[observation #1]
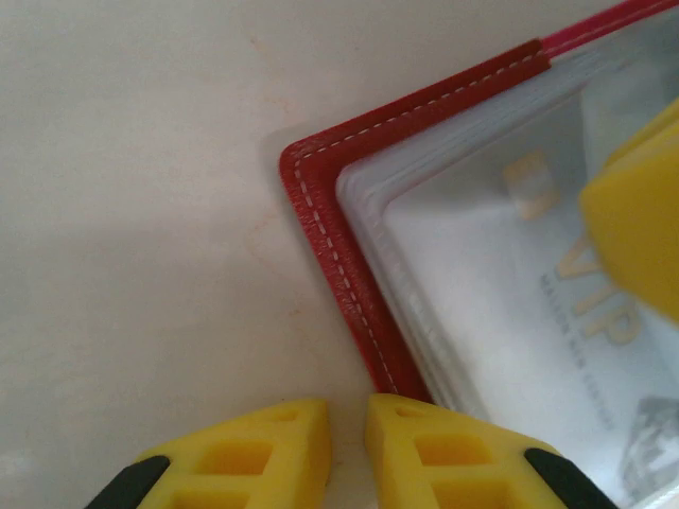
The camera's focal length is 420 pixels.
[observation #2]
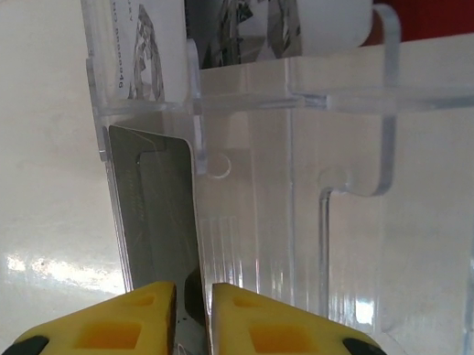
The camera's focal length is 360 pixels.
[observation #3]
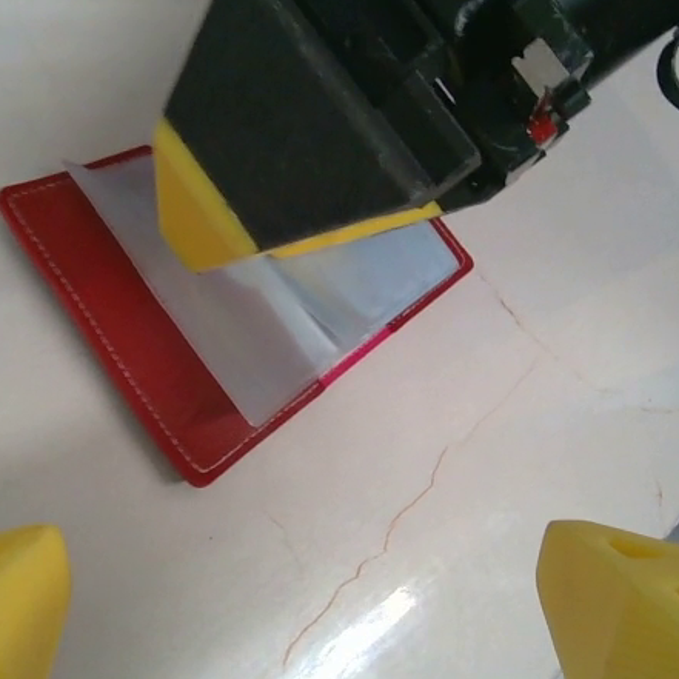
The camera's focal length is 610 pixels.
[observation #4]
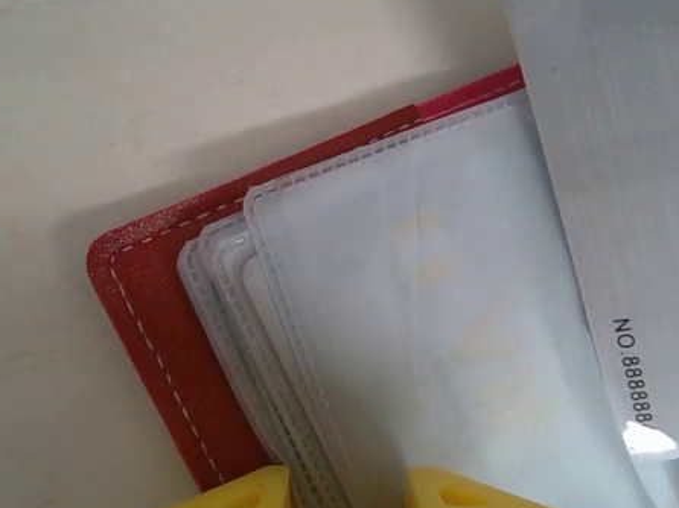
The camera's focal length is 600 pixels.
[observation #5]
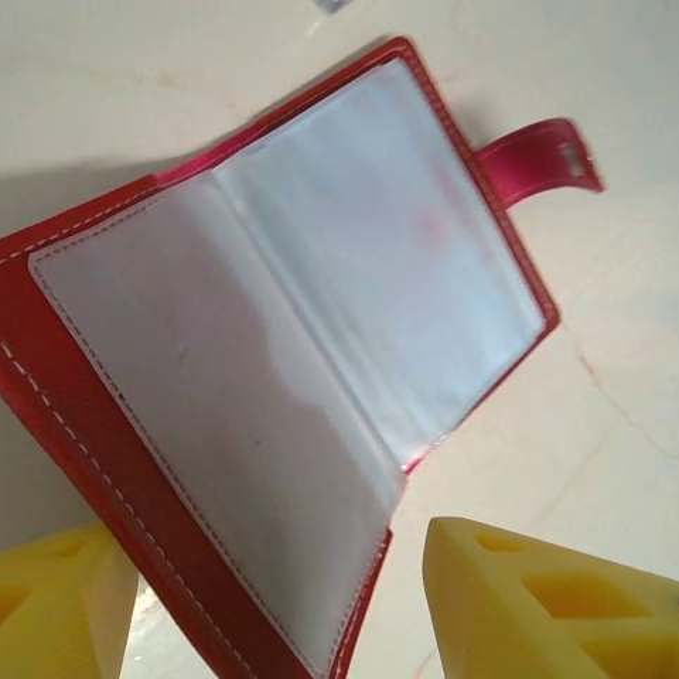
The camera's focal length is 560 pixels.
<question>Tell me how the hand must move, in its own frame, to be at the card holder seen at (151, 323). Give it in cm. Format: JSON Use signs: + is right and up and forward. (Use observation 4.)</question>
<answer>{"right_cm": -3.0, "up_cm": 2.7, "forward_cm": 0.8}</answer>
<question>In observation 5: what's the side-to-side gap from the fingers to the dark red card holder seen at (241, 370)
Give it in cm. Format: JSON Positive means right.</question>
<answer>{"right_cm": -0.8}</answer>
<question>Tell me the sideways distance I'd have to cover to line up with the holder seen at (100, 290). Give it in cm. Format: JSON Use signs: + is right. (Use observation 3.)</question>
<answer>{"right_cm": -6.1}</answer>
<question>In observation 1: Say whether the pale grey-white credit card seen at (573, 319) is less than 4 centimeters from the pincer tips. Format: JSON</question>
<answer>{"estimate": false}</answer>
